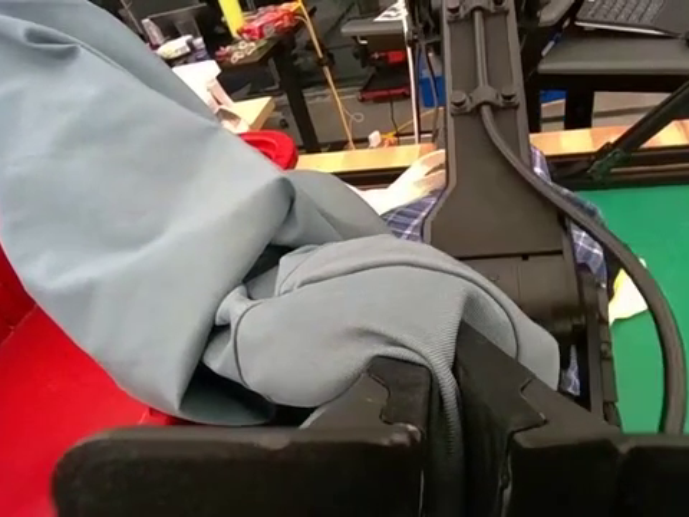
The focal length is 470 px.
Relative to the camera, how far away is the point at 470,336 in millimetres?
93

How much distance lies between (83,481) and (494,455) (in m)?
0.050

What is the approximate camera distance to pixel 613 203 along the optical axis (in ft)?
1.884

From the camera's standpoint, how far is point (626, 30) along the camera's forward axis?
80.0 cm

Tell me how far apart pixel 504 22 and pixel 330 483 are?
25.3 centimetres

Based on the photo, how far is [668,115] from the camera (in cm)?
54.8

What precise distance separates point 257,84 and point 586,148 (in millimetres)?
2219

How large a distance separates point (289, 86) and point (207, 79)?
5.918 feet

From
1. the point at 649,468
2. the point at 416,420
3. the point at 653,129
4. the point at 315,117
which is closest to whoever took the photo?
the point at 649,468

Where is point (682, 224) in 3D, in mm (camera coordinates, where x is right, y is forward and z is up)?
(400, 515, 40)

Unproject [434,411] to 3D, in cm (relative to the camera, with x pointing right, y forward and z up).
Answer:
(1.4, 7.2, -2.4)

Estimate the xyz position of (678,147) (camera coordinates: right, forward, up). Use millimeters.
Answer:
(457, 597, 153)

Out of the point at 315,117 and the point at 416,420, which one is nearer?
the point at 416,420

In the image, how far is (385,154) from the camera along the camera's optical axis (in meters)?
0.808

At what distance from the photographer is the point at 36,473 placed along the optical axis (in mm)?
471

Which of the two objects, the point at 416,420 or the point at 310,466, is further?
the point at 416,420

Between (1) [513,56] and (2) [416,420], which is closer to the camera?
(2) [416,420]

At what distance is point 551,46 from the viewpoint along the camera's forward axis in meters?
0.845

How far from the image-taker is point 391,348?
90mm

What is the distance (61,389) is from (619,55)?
0.966 metres

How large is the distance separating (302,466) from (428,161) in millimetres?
678

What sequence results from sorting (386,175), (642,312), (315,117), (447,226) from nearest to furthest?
(447,226) → (642,312) → (386,175) → (315,117)

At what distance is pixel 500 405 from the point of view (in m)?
0.064
